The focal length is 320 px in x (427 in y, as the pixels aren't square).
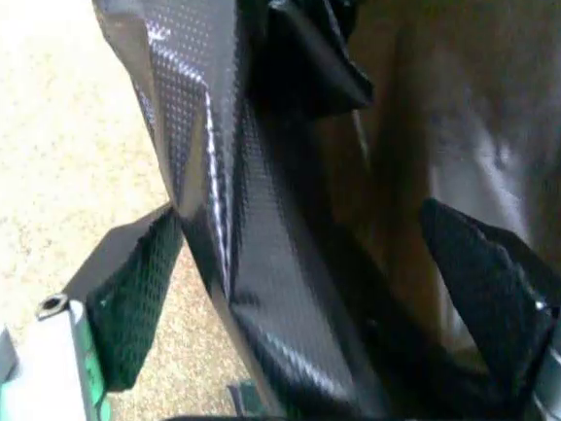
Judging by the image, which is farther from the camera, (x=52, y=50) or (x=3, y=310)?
(x=52, y=50)

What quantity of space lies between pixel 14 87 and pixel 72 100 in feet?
0.16

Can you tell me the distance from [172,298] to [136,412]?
0.08 meters

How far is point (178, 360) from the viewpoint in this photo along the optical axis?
11.90 inches

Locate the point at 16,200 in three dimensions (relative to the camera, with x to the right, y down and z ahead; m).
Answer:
(-0.241, -0.007, 0.284)

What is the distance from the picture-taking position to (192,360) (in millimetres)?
306

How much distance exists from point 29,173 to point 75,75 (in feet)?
0.28

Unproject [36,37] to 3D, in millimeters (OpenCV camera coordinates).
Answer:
(-245, -130, 313)

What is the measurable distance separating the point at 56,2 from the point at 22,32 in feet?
0.13

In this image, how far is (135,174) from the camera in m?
0.32

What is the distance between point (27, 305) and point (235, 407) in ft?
0.65

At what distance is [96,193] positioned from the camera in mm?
306

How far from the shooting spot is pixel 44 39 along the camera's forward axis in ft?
1.03

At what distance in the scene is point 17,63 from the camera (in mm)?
303

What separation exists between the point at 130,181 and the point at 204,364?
0.512ft

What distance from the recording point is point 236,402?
0.31m

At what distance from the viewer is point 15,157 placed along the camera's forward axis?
0.950 feet

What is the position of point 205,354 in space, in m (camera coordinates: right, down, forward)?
(-0.074, 0.106, 0.310)

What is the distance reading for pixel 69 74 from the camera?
317mm
